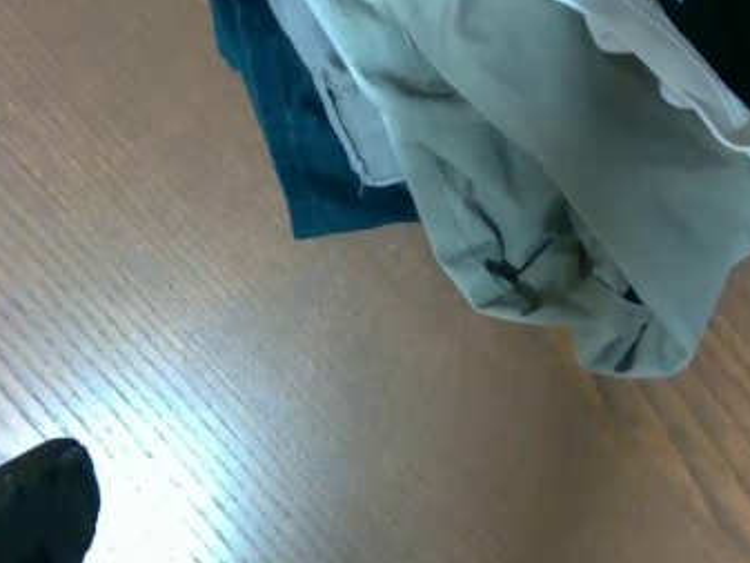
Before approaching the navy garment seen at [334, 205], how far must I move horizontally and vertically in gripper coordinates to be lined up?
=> 45 mm left, 57 mm down.
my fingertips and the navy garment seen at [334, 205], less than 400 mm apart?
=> Yes.
